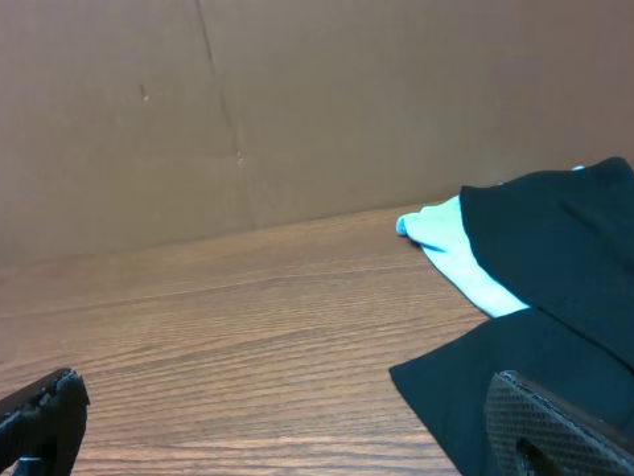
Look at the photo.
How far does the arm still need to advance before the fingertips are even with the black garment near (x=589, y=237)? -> 28.5 cm
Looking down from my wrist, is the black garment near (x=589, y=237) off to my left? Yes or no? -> no
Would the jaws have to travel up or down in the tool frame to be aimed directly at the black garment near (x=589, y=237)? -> down
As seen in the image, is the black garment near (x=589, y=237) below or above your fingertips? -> above
